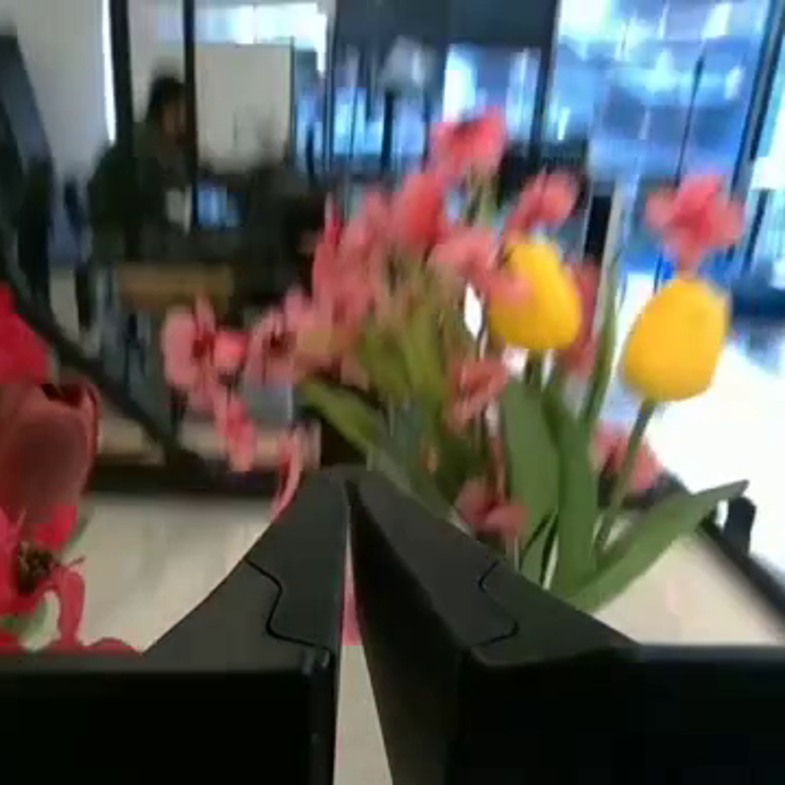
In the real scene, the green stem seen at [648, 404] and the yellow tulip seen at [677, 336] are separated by 28 millimetres, point to point.
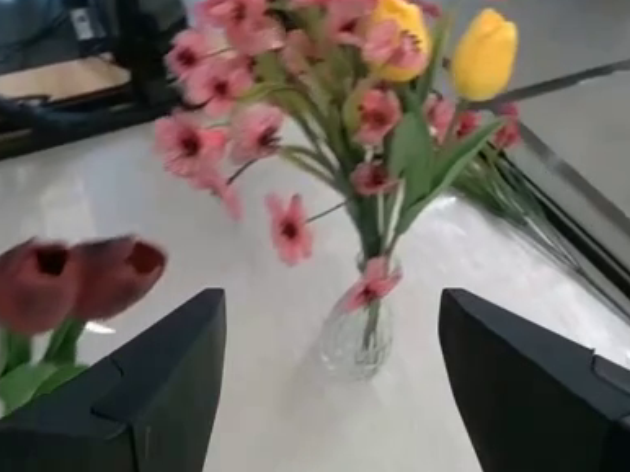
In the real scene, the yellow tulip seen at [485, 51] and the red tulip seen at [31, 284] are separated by 250 millimetres, point to point.
